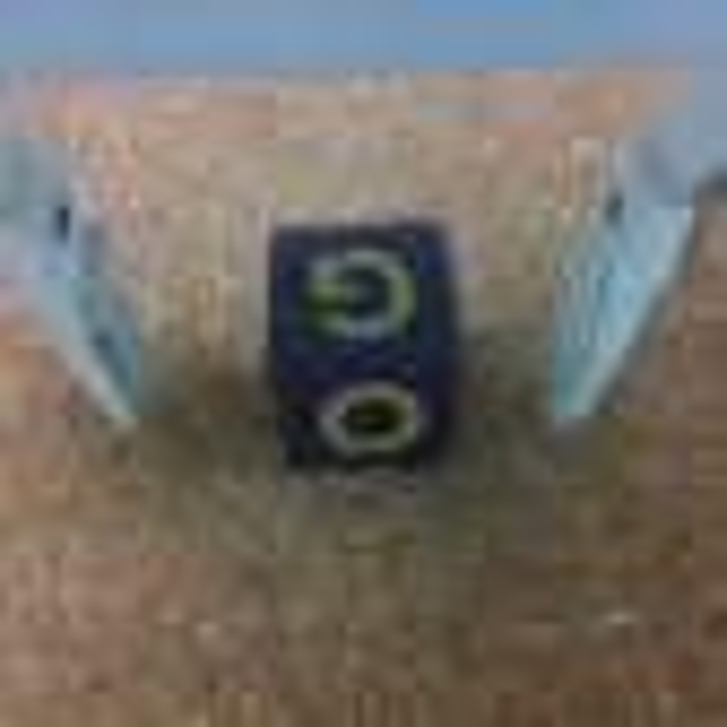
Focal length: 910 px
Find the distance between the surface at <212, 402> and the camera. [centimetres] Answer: The camera is separated from the surface at <212, 402> by 19.4 centimetres.
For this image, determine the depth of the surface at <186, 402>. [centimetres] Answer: Seen from the camera, the surface at <186, 402> lies at a depth of 19.4 centimetres.
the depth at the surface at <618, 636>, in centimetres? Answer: Seen from the camera, the surface at <618, 636> lies at a depth of 16.5 centimetres.
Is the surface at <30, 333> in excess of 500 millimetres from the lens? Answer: No.
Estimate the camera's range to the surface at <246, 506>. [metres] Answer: Along the camera's viewing axis, the surface at <246, 506> is 0.180 metres out.
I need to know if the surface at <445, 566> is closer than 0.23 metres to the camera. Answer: Yes.
